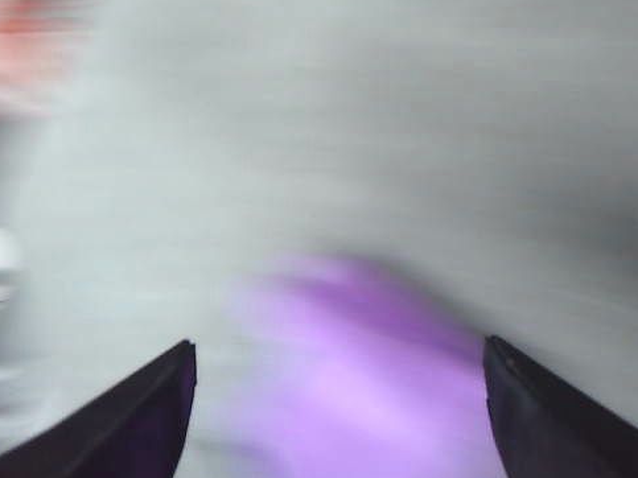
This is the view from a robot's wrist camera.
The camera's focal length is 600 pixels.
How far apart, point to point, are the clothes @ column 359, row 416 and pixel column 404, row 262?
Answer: About 2.5 inches.
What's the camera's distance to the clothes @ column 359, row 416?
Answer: About 9.4 inches.
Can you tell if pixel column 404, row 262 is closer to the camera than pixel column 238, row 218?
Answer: Yep.
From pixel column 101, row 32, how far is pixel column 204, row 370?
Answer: About 13.0 inches.
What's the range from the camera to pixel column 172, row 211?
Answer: About 14.7 inches.
